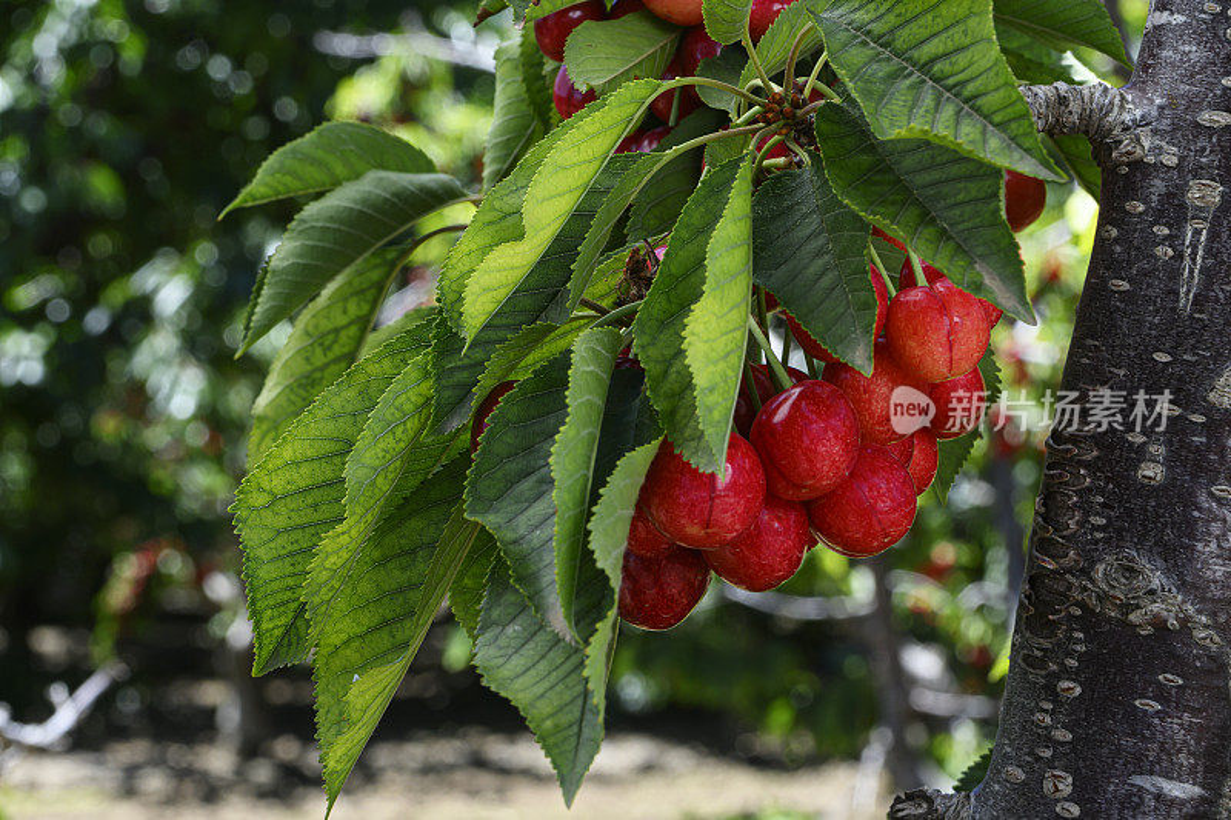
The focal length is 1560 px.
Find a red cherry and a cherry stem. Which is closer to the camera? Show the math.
Red cherry: at (703, 496), depth ≈ 29.0 cm
Cherry stem: at (770, 356), depth ≈ 32.3 cm
Comparison: 29.0 < 32.3
Closer to the camera: red cherry
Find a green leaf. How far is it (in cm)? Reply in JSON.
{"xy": [306, 499], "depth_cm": 33.1}
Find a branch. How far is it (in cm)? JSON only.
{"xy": [1082, 111], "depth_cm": 34.6}
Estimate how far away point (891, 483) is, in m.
0.323
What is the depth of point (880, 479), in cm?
32.2
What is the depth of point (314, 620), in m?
0.322
